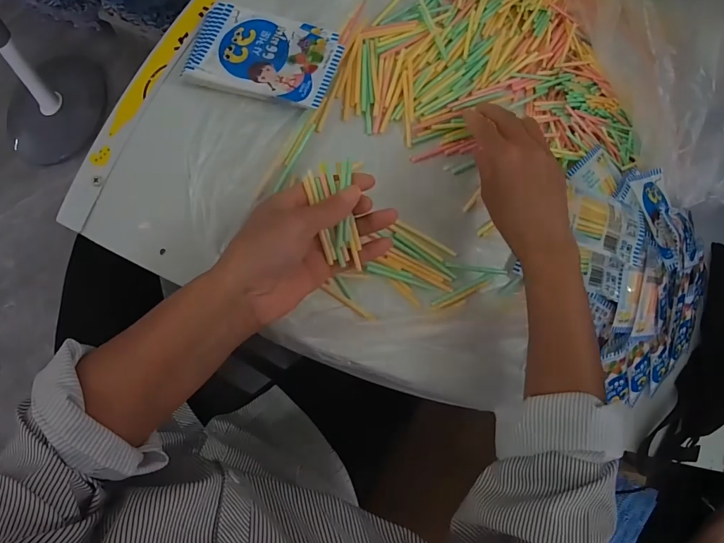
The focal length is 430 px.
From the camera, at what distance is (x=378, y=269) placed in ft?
1.052

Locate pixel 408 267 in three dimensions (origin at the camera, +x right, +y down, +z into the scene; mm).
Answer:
(35, -3, 331)

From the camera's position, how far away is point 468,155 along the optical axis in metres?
0.354

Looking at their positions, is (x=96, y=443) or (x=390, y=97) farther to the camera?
(x=390, y=97)

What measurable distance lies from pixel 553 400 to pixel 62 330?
1.670ft

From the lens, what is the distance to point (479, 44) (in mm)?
366

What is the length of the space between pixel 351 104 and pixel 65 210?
23.5 centimetres

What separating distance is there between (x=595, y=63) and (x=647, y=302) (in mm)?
272

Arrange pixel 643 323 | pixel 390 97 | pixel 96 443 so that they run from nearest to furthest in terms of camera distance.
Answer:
pixel 96 443, pixel 390 97, pixel 643 323

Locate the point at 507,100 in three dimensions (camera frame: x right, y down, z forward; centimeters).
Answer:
(14.0, -16.5, 37.7)

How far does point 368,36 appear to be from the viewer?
1.085ft

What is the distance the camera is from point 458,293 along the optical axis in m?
0.347

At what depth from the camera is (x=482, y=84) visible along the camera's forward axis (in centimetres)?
36.3

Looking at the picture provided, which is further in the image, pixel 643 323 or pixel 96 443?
pixel 643 323

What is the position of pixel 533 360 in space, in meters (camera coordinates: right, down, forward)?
(0.129, 0.068, 0.304)

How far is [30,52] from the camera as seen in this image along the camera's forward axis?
0.702 metres

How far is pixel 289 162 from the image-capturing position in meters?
0.307

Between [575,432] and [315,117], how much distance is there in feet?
0.980

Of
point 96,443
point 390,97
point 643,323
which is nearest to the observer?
point 96,443

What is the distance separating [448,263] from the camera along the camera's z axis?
347mm

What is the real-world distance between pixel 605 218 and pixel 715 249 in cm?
34.7

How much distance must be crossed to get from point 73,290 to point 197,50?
34.4 centimetres
